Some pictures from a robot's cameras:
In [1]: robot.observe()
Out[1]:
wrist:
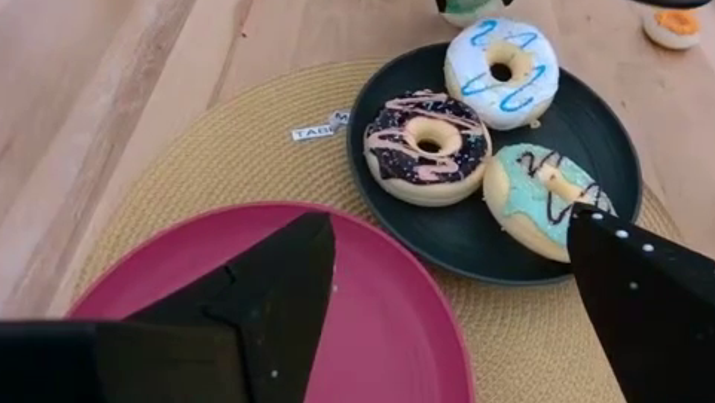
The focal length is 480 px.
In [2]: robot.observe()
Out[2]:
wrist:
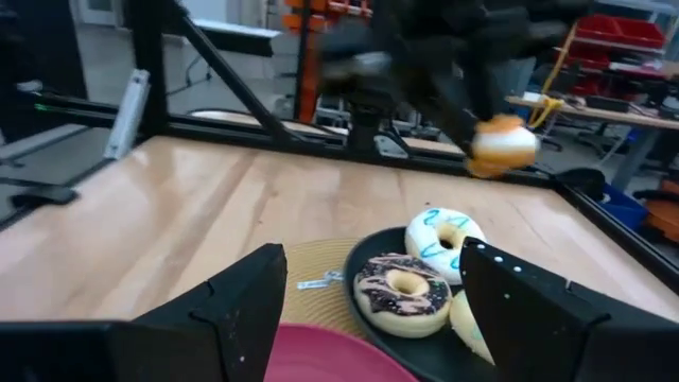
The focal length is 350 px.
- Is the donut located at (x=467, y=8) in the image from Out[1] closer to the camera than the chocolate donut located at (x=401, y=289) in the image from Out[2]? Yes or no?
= No.
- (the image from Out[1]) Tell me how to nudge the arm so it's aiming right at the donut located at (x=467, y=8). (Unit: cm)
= right: 4.2, up: 1.6
